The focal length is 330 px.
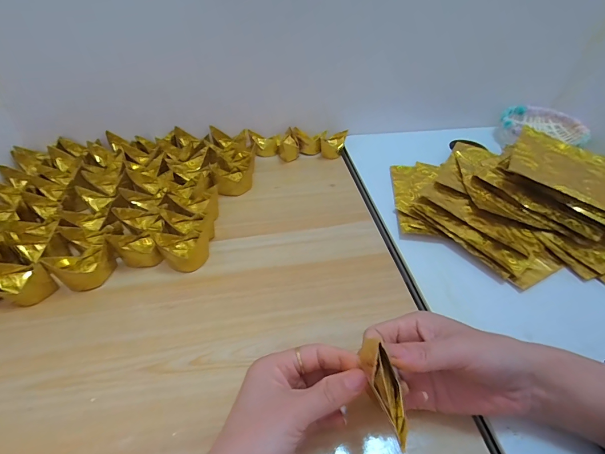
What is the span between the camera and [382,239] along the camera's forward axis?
0.395m

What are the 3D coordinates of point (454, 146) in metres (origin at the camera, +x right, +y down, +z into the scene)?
(0.246, -0.130, 0.534)

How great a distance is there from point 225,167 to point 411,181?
10.21 inches

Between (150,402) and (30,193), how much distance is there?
0.297m

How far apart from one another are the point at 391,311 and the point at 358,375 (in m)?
0.131

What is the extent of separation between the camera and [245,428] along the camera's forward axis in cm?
18.7

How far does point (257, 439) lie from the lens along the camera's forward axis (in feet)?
0.597

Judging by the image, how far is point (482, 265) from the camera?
1.151 ft

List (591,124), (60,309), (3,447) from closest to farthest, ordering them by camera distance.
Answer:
(3,447) < (60,309) < (591,124)

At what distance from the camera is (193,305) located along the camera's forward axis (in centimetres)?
32.6

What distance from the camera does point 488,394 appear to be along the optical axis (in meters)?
0.229

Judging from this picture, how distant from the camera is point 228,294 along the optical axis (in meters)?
0.337

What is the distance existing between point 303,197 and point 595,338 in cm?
33.8

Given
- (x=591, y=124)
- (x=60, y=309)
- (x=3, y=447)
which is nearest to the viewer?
(x=3, y=447)

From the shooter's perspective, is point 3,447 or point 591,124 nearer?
point 3,447

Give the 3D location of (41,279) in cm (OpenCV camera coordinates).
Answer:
(-24.9, 5.0, 31.5)

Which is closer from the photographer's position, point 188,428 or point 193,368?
point 188,428

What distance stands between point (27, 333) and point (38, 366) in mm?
40

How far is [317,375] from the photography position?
239mm

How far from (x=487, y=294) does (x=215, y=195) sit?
0.315 metres

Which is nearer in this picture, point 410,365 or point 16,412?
point 410,365

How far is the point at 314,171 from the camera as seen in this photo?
1.620 ft

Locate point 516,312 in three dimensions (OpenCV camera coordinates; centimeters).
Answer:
(20.8, 8.4, 32.0)
